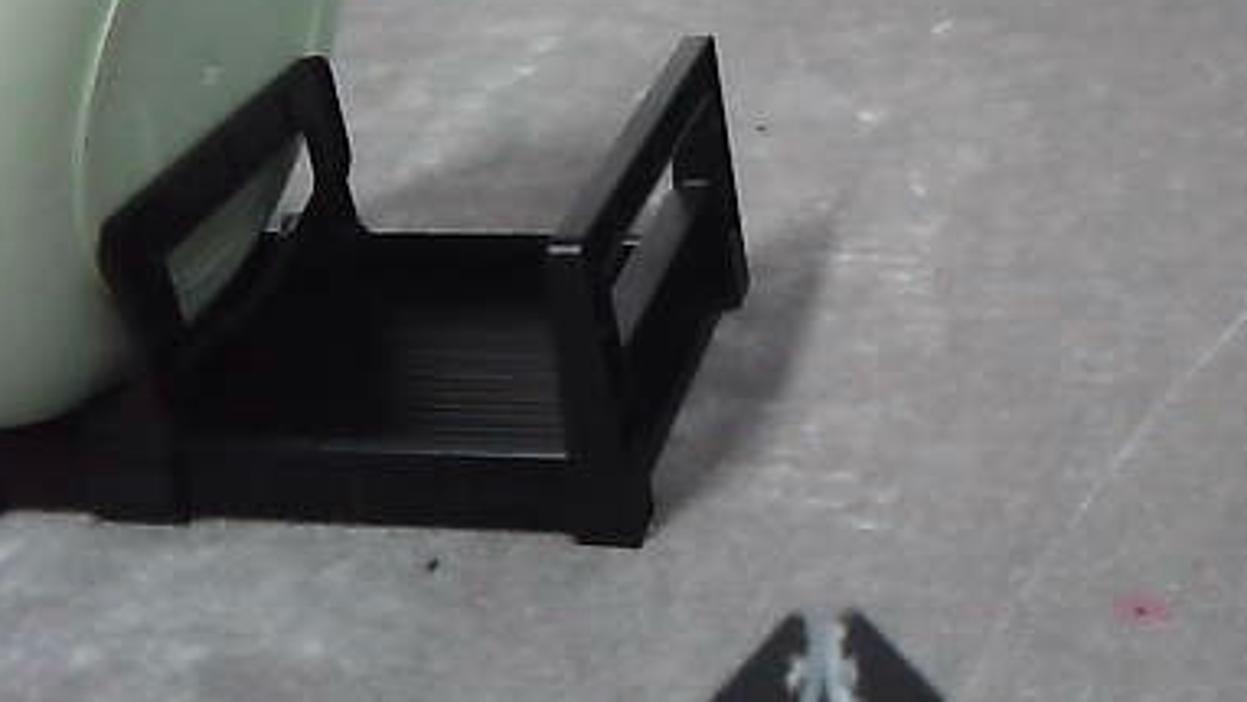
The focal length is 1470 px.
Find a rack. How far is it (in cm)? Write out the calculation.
Position in the image: (383, 373)
Opposite edges: (251, 102), (251, 514)
Apparent size = 514 − 102 = 412 px
True size ≈ 10.5 cm
Distance from the camera = focal length × true size / apparent size = 1470 × 10.5 / 412 = 37.5 cm
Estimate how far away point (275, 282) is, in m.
0.40
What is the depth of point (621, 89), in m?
0.56
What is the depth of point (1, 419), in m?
0.34
